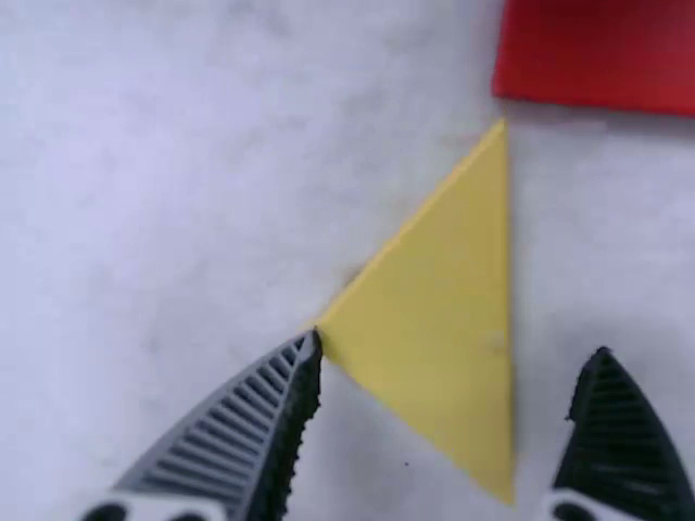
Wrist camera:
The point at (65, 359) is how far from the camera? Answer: Maybe 5.3 in.
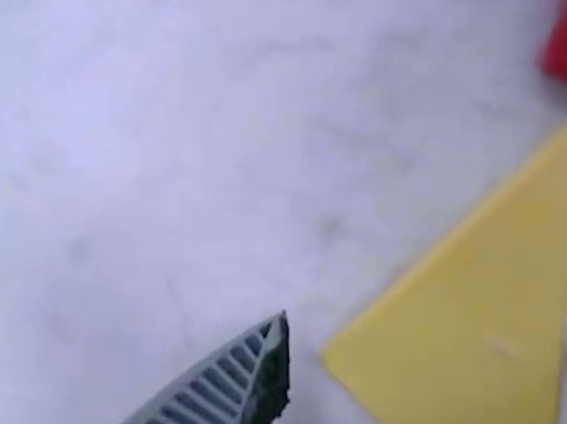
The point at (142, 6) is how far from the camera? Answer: Maybe 4.9 in.
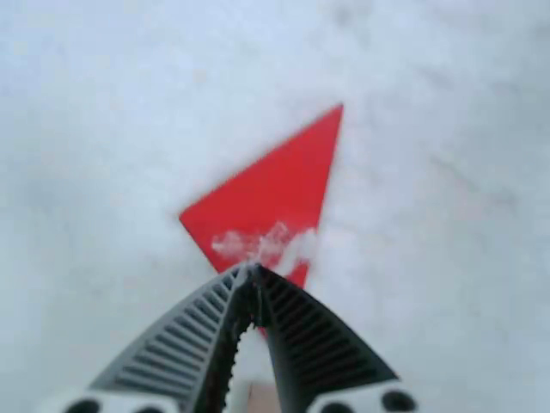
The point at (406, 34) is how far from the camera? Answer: Maybe 4.6 in.
